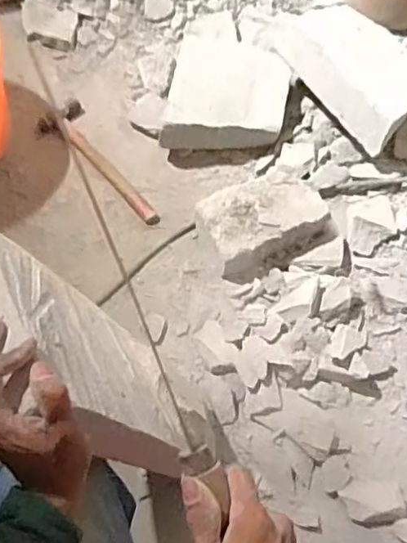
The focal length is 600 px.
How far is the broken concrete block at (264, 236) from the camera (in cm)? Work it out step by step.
Edges: (205, 248), (321, 198)
Real size across the line of sight ≈ 21.2 cm
Size in pixels = √((321 - 205)² + (248 - 198)²) = 126 px
Depth = focal length × real size / size in pixels = 600 × 21.2 / 126 = 101.0 cm
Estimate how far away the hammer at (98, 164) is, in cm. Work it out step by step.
Edges: (40, 118), (160, 220)
Real size across the line of sight ≈ 28.0 cm
Size in pixels = √((160 - 40)² + (220 - 118)²) = 157 px
Depth = focal length × real size / size in pixels = 600 × 28.0 / 157 = 107.0 cm
